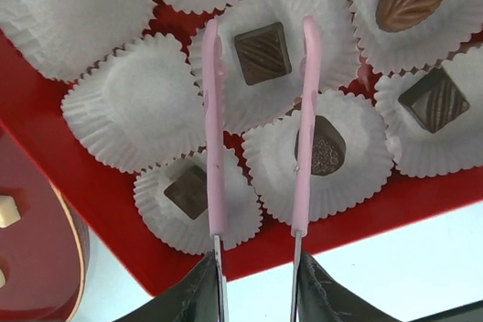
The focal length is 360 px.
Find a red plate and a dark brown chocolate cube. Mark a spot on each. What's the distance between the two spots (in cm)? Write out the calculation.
Red plate: at (23, 101), depth ≈ 18.3 cm
Dark brown chocolate cube: at (262, 51), depth ≈ 18.8 cm
Offset across the image ≈ 12.7 cm
Depth offset = 18.8 - 18.3 = 0.5 cm
Straight-line distance = sqrt(offset across the image^2 + depth offset^2) = sqrt(12.7^2 + 0.5^2) = 12.7 cm
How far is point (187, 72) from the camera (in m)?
0.189
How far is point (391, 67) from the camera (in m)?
0.177
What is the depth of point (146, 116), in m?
0.216
